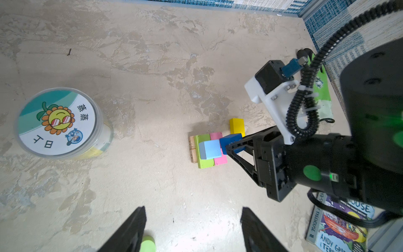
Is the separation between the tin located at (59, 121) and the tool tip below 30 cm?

yes

